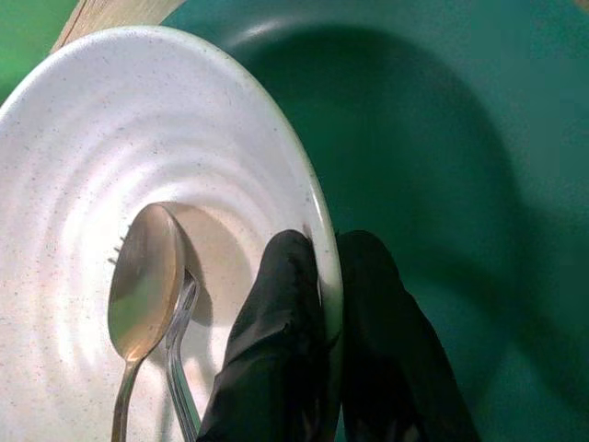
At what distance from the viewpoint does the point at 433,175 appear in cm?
11.3

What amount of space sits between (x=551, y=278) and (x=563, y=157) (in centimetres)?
2.9

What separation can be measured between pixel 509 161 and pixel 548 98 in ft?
0.056

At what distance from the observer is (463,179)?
107 millimetres

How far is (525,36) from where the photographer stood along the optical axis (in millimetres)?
94

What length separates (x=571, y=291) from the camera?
8.7cm

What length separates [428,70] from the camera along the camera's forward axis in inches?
4.39

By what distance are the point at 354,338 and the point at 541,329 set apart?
5.7 cm

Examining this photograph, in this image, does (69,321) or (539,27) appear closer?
(539,27)

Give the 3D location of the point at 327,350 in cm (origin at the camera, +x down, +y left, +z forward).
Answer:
(2.4, -0.6, 6.8)

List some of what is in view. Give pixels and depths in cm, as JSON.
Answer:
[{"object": "fork", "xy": [174, 348], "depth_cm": 13.3}]

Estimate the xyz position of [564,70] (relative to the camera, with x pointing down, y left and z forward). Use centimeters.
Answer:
(-3.5, -6.5, 9.0)

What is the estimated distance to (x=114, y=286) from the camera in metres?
0.141

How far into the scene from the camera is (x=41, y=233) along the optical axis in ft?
0.511

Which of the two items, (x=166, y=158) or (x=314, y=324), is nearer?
(x=314, y=324)

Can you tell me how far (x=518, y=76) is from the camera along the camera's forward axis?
0.314 ft

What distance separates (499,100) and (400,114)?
1.13 inches

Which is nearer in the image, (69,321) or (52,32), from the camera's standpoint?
(69,321)
